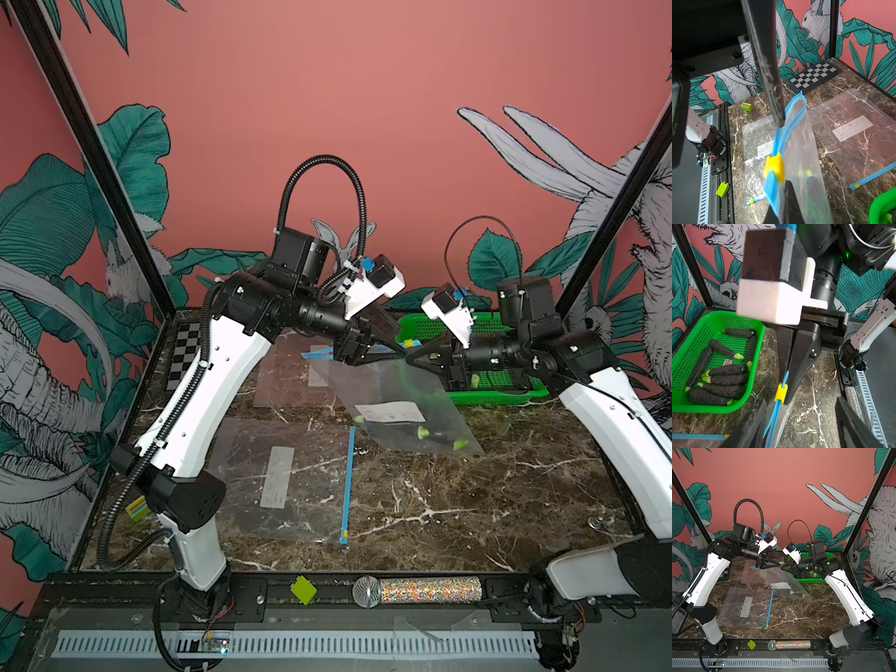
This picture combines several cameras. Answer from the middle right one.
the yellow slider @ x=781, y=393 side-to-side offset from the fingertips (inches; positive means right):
-0.7
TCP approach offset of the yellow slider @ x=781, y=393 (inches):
0.8
